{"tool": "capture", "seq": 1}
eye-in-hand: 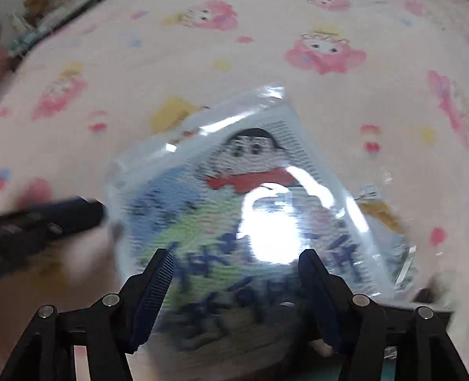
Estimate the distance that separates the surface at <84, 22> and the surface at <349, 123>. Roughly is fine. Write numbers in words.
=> five hundred seven millimetres
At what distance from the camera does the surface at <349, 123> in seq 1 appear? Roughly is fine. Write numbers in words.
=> one hundred eighty-three millimetres
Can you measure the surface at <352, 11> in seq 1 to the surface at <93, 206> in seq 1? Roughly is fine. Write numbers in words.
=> three hundred eighty-eight millimetres
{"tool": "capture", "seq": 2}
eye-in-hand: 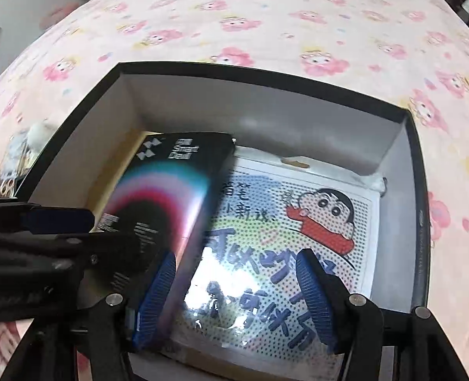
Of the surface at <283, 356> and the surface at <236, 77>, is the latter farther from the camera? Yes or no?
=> yes
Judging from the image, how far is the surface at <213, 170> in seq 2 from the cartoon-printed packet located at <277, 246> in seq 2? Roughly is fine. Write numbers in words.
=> eighty-one millimetres
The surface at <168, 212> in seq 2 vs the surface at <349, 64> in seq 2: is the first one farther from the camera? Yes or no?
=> no
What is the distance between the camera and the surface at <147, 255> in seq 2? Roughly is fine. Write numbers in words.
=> one hundred sixty-seven millimetres
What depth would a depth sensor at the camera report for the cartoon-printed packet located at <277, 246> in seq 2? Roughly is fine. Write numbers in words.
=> one hundred seventy-six millimetres
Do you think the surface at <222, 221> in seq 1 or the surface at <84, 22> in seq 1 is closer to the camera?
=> the surface at <222, 221> in seq 1
